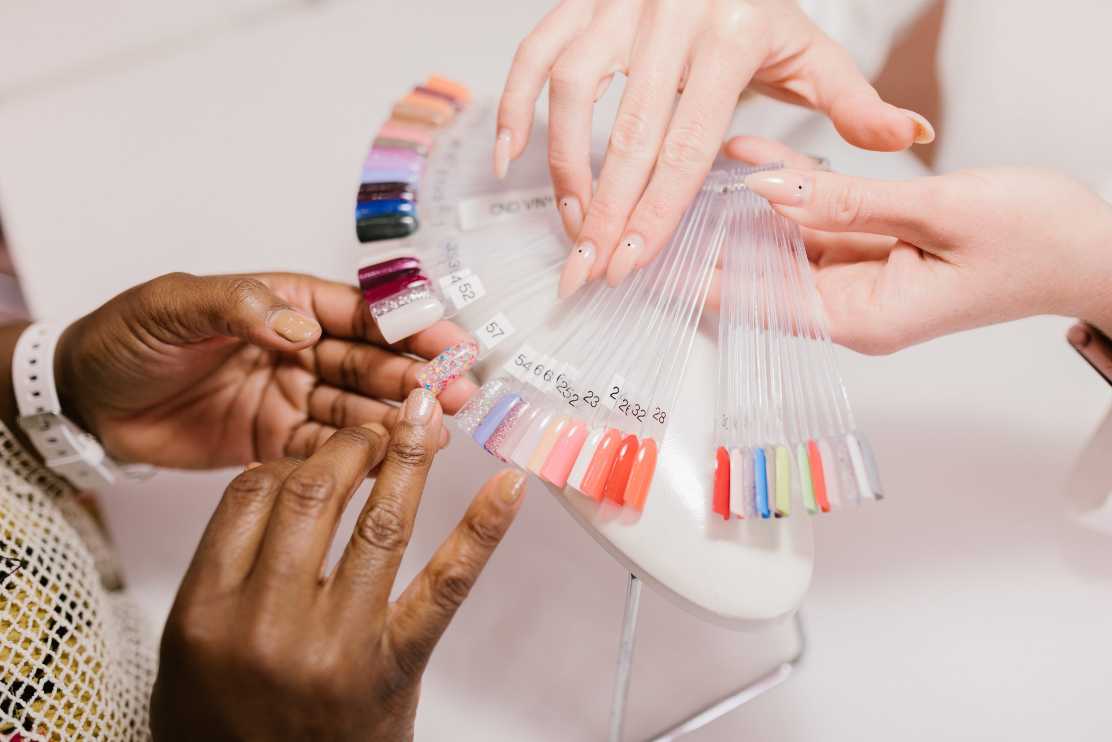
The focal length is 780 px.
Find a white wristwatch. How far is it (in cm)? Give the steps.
Location: (49, 414)
Edges: (22, 334), (87, 487)
Span in pixels = sqrt((87 - 22)^2 + (487 - 334)^2) = 166 px
Real span: about 5.8 cm
Distance from the camera = focal length * real span / span in pixels = 780 * 5.8 / 166 = 27.3 cm
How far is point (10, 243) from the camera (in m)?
0.40
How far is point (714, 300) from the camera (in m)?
0.26
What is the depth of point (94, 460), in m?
0.28
